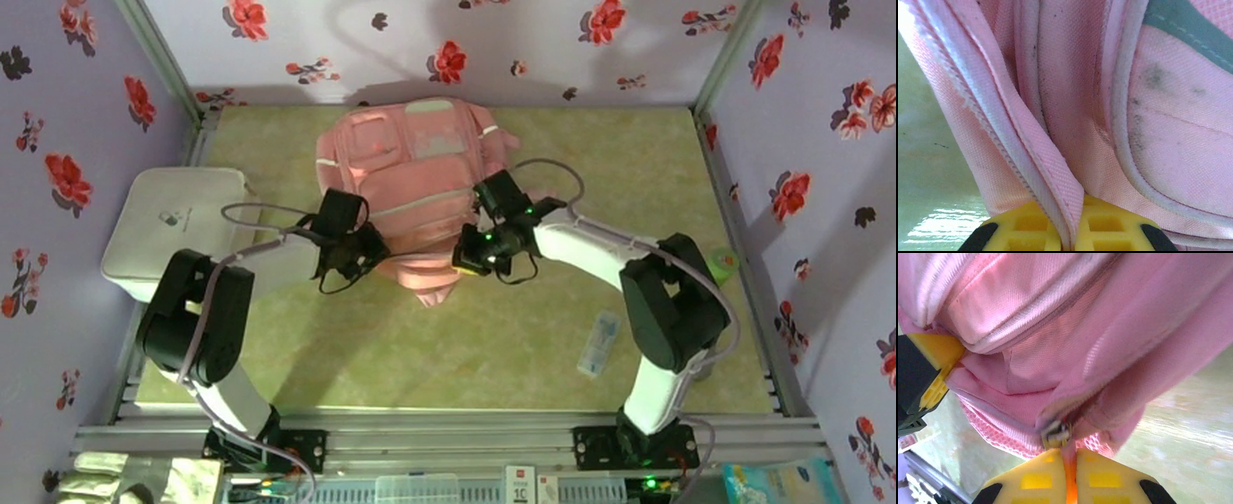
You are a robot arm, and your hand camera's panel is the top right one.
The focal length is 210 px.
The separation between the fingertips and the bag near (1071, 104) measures 0.042 m.
